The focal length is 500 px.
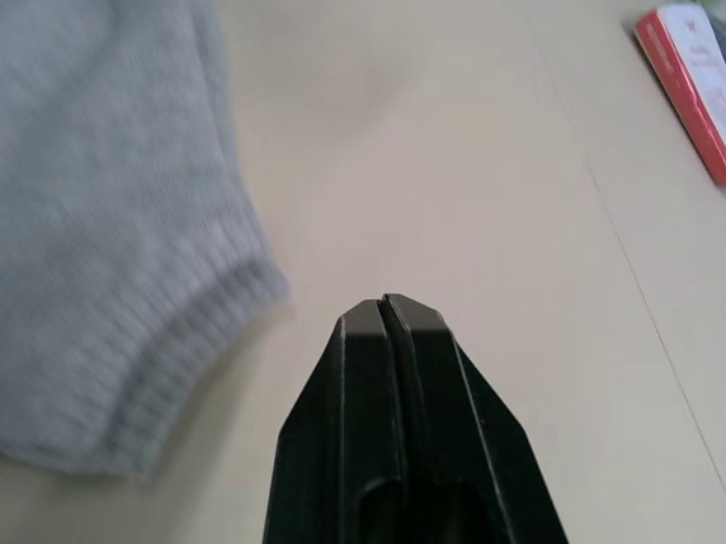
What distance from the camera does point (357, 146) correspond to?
6.95 inches

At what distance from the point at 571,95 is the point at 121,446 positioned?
27.6cm

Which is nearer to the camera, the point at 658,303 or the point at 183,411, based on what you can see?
the point at 183,411

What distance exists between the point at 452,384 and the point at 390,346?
0.46 inches

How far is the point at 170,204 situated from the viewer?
4.50 inches

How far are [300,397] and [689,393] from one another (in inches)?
8.00

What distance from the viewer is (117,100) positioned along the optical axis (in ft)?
0.409

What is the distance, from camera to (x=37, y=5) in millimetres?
132

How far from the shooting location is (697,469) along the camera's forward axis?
189 millimetres

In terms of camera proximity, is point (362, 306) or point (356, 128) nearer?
point (362, 306)

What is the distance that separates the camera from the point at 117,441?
10.3 centimetres

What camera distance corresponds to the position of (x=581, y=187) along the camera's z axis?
0.238 m

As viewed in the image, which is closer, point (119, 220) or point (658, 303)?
point (119, 220)

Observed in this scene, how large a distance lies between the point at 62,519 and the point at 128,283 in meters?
0.048

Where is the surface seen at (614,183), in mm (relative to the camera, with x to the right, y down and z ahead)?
(130, -46, 254)

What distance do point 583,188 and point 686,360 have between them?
0.089 metres

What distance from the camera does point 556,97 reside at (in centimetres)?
26.6

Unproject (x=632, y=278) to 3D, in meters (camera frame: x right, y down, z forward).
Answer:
(0.122, 0.003, 0.225)

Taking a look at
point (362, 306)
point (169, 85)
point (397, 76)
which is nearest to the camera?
point (362, 306)

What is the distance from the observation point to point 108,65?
0.427ft

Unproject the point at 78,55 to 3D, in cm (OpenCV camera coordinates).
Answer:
(-7.7, -5.8, 12.9)

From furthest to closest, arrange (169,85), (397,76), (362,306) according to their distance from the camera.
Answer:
(397,76) > (169,85) > (362,306)

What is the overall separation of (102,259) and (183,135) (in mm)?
41
